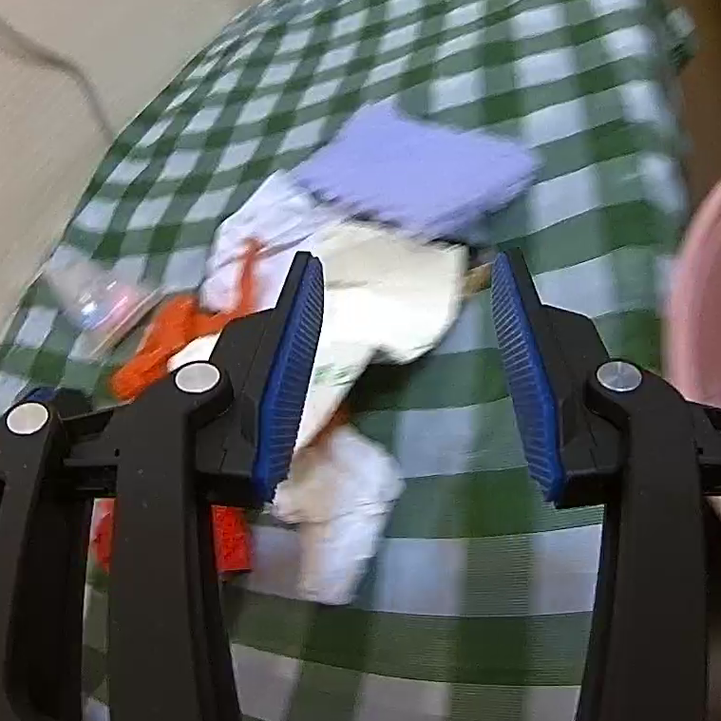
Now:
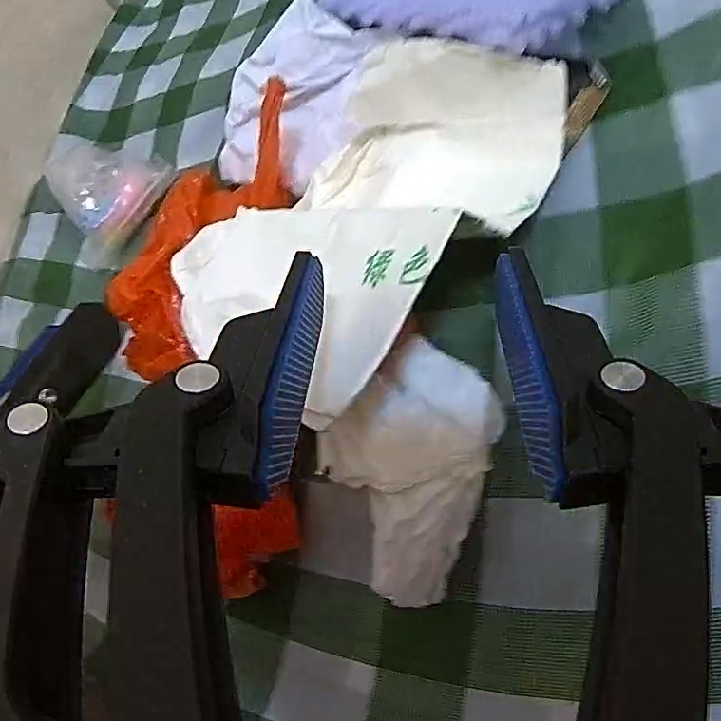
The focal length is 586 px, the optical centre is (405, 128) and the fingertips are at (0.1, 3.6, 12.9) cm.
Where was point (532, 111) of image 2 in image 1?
[437, 279]
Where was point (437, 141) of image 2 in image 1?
[369, 294]
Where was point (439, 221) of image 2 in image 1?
[362, 351]
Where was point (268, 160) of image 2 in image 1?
[244, 297]
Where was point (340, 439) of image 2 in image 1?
[286, 485]
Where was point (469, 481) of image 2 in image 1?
[372, 517]
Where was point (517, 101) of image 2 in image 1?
[427, 271]
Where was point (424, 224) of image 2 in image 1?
[351, 351]
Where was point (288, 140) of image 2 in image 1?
[258, 283]
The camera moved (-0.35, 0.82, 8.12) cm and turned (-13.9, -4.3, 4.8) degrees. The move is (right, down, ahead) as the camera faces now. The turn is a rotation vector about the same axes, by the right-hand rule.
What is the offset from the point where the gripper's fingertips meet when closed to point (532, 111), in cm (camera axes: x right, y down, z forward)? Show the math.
Same point in image 1: (437, 279)
Lens distortion: small
With the camera's turn undone = (437, 279) rotated by (13.9, 4.3, -4.8) degrees = (486, 129)
Parallax in x = 486 - 532 = -46 px
Pixels from centre = 486 - 405 = 81 px
Depth = (focal length * move right - pixels from centre * move ahead) / parallax = (586 * (-0.35) - 81 * 8.12) / (-46) = (-205.1 - 657.72) / (-46) = -862.82 / (-46) = 18.8 cm
Right of the camera = (x - centre x) * depth / focal length = (532 - 405) * 18.8 / 586 = 4.1 cm
Down from the camera = (y - centre y) * depth / focal length = (111 - 128) * 18.8 / 586 = -0.5 cm
Offset = (right, down, depth) - fingertips = (4.1, -0.5, 18.8) - (0.1, 3.6, 12.9) = (4.0, -4.1, 5.9) cm
Would the fingertips close on that exact spot? no
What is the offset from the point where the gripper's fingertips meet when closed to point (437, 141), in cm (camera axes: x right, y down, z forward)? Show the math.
Same point in image 1: (369, 294)
Lens distortion: too large to triangulate
Estimated depth ~ 19.3 cm
Right of the camera = (x - centre x) * depth / focal length = (437 - 405) * 19.3 / 586 = 1.1 cm
Down from the camera = (y - centre y) * depth / focal length = (141 - 128) * 19.3 / 586 = 0.4 cm
Offset = (right, down, depth) - fingertips = (1.1, 0.4, 19.3) - (0.1, 3.6, 12.9) = (1.0, -3.2, 6.4) cm
Would the fingertips close on that exact spot? no
